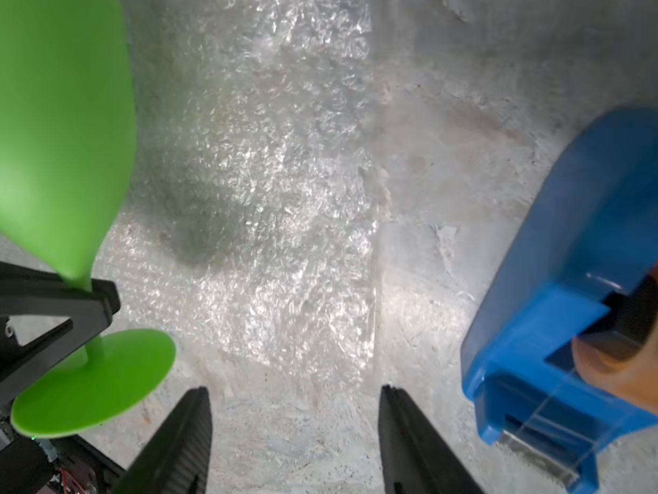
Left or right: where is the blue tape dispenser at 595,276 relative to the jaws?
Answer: right
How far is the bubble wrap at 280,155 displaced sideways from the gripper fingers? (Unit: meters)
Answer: left by 0.003 metres
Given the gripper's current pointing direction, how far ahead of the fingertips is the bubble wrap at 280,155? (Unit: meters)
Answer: approximately 0.117 metres
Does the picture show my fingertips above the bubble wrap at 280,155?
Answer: no
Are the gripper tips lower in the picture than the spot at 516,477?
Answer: no
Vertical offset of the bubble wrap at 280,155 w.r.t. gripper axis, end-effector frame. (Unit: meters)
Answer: up by 0.026 metres
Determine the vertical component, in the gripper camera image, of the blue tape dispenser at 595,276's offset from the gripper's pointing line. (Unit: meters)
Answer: up by 0.028 metres
